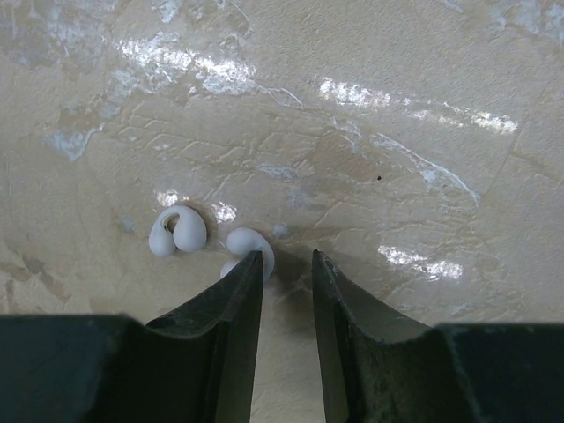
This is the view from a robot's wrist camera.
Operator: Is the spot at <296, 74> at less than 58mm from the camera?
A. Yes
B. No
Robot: B
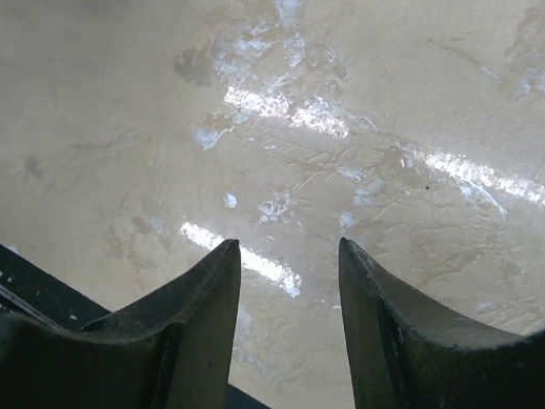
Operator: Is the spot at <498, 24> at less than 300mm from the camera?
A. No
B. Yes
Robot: B
